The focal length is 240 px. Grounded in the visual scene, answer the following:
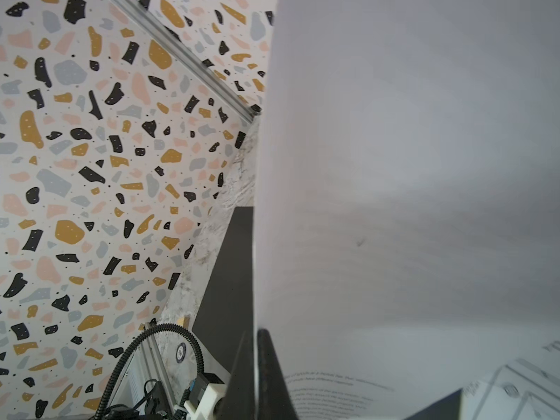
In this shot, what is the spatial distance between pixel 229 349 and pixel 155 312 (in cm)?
42.4

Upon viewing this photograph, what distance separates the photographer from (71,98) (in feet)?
1.673

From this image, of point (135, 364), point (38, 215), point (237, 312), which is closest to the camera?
point (237, 312)

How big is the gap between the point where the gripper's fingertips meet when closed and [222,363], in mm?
428

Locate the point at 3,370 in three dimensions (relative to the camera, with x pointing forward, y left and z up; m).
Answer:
(0.517, 0.689, -0.376)

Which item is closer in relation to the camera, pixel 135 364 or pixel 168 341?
pixel 168 341

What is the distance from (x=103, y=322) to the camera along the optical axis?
63.9 cm

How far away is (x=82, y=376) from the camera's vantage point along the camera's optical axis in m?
0.631

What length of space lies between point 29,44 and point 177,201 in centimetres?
46.2

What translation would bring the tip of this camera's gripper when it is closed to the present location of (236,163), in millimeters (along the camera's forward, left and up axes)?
(626, 129, 184)

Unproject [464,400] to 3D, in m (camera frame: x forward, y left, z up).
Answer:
(0.243, -0.173, -0.169)

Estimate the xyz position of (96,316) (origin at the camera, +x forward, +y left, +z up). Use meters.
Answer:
(0.627, 0.530, -0.289)

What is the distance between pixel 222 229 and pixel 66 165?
0.414 m

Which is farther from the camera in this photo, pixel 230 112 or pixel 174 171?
pixel 230 112

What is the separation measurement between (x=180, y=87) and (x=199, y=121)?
0.329 feet

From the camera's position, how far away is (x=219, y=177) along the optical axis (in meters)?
0.786

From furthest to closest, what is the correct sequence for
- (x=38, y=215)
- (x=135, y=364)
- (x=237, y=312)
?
(x=135, y=364) > (x=38, y=215) > (x=237, y=312)

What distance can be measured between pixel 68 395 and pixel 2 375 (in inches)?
6.77

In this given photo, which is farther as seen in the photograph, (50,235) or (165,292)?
(165,292)

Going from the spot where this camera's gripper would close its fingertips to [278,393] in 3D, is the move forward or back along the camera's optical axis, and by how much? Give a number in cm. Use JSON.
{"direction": "back", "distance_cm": 3.0}

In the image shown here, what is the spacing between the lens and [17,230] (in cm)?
49.1

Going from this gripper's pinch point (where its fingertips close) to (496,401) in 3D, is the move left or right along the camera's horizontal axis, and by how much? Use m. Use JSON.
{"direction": "right", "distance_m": 0.202}

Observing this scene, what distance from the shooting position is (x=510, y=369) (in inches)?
9.21

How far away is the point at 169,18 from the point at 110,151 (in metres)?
0.345

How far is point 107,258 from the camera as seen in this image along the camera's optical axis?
2.031 feet

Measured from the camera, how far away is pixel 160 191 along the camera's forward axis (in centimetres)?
67.5

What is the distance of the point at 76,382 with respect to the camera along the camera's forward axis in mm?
622
